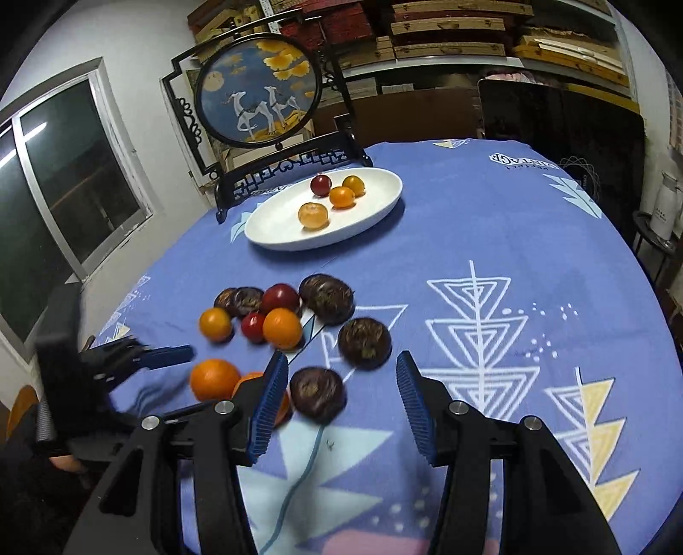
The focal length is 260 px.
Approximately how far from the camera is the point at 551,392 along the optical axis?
0.135 meters

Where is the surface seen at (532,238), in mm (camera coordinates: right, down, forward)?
(228, -63, 253)

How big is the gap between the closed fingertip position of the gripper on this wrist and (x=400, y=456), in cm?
8.1

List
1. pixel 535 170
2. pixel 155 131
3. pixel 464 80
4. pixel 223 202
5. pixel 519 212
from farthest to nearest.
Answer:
pixel 155 131 → pixel 464 80 → pixel 223 202 → pixel 535 170 → pixel 519 212

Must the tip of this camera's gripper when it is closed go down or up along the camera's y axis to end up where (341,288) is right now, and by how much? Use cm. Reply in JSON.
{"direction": "up", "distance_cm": 3.9}

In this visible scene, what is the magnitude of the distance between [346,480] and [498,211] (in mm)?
361

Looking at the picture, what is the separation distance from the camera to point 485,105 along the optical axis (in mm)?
809

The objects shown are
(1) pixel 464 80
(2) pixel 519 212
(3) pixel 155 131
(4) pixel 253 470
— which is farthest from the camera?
(3) pixel 155 131

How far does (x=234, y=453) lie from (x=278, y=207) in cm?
45.8

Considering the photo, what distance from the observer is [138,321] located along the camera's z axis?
0.347m

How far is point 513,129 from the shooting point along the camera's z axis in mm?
826

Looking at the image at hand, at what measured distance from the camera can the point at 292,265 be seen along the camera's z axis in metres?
0.339

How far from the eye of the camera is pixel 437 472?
128mm

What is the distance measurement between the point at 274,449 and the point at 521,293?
0.252 m

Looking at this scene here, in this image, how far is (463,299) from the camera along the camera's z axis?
0.746 feet

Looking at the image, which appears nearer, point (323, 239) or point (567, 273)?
point (567, 273)

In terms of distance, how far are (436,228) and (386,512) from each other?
31.1 centimetres

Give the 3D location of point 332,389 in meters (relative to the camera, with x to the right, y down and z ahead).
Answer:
(-0.007, 0.069, 0.176)

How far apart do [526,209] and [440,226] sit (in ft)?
0.454

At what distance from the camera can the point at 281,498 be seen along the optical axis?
0.423 ft

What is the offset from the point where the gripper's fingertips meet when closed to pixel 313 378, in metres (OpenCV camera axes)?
(-0.023, 0.028, 0.054)

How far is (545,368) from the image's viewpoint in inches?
5.92

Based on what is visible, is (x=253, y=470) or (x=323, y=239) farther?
(x=323, y=239)

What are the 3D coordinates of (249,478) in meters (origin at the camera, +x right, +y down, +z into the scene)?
(-0.067, 0.134, 0.144)

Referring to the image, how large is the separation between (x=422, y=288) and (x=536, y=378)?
140 mm

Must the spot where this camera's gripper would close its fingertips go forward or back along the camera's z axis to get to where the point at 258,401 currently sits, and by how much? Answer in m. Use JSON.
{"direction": "back", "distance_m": 0.047}
